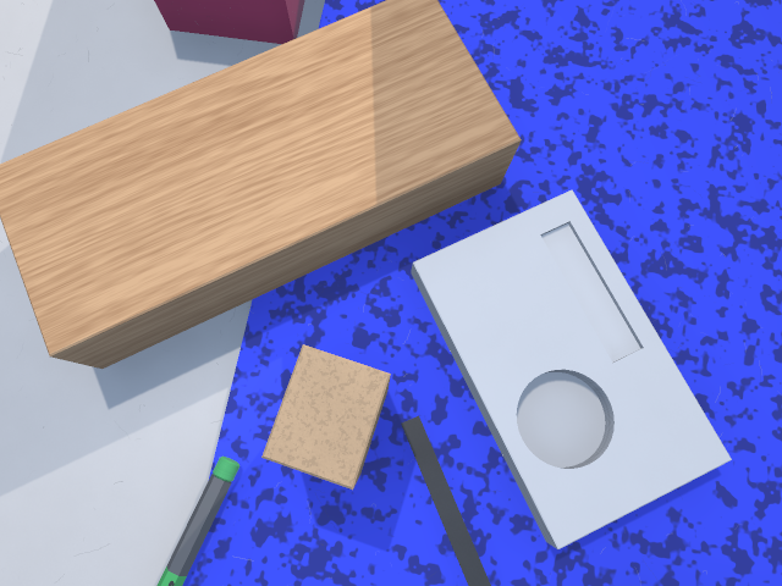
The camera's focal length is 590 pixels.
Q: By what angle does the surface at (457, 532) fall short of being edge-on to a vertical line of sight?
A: 90 deg
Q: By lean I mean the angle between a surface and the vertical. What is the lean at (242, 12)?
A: 0 deg
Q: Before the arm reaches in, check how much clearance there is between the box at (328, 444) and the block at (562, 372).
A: 0.037 m
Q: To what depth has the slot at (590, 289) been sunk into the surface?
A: 0.003 m
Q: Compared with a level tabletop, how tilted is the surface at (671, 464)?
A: 0 deg
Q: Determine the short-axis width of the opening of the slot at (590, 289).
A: 0.017 m
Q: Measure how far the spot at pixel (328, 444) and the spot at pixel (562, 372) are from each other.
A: 0.137 m
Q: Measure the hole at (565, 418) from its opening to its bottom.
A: 0.012 m
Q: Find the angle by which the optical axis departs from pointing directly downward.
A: 13 deg
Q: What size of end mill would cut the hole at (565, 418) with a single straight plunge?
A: 0.045 m
